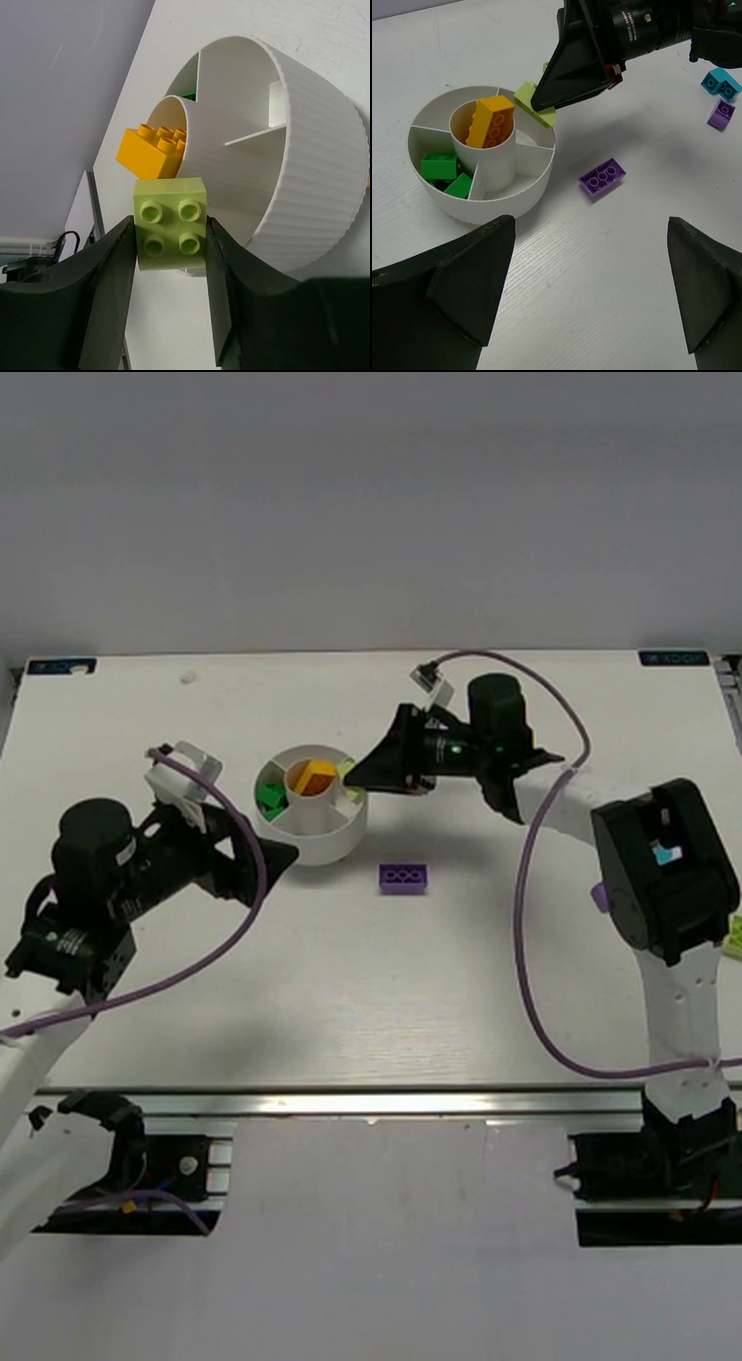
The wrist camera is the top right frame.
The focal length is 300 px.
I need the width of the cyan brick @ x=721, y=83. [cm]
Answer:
4.7 centimetres
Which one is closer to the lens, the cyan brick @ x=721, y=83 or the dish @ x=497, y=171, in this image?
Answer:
the dish
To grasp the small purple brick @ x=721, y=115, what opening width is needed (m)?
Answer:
0.033 metres
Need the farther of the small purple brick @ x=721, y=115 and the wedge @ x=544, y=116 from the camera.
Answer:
the small purple brick
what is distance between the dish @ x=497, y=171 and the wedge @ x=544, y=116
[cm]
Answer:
8.1 centimetres
